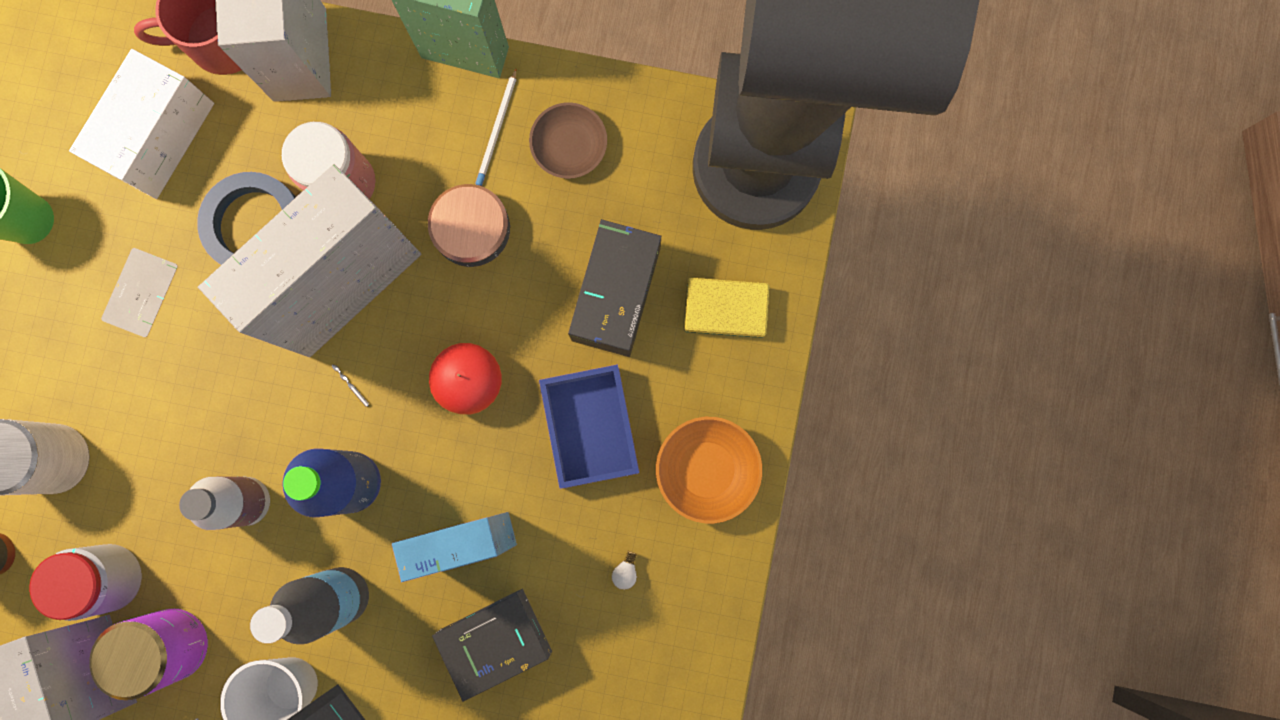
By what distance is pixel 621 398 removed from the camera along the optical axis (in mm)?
1159

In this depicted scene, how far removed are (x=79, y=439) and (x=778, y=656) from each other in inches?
51.98

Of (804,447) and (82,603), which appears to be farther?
(804,447)

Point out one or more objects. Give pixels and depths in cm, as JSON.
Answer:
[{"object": "cup", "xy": [268, 690], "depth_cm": 115.8}, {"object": "bottle", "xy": [330, 482], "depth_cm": 104.0}]

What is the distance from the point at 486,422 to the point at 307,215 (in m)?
0.307

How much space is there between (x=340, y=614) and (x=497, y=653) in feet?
0.528

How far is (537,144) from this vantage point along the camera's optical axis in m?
1.211

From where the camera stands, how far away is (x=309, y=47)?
115.5cm

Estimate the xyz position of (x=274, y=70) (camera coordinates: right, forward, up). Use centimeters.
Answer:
(-37.5, 114.0, 29.7)

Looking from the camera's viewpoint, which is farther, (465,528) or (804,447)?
(804,447)

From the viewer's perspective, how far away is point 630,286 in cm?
113.8

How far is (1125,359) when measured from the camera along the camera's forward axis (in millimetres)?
2127

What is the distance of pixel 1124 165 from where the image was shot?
216.6 centimetres

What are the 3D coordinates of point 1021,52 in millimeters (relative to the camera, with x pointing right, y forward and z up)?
(753, 2190, 607)

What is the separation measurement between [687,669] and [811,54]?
75.3 cm

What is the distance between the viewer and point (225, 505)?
42.31 inches

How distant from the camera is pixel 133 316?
120.2 centimetres

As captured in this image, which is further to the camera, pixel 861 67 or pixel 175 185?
pixel 175 185
